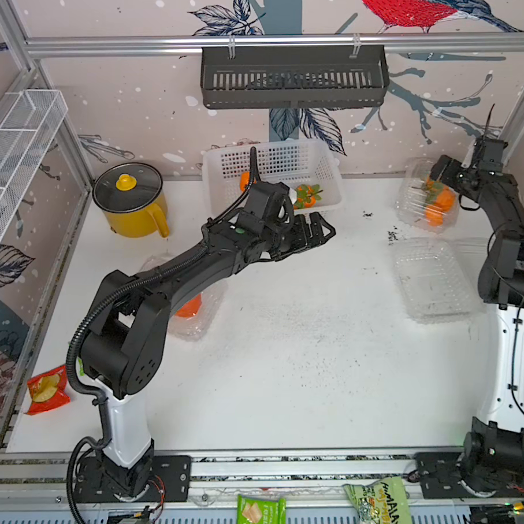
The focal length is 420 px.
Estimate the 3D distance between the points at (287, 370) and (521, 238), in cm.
50.9
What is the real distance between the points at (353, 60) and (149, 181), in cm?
56.9
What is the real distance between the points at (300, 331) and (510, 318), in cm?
41.5
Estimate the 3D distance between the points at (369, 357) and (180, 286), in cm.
52.7
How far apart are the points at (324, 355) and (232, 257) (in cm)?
38.8
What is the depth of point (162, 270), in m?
0.561
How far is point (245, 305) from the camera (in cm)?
96.9
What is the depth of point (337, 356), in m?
0.894
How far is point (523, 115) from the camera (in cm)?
107.0
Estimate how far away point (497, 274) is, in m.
0.699
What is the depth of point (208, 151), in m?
1.177
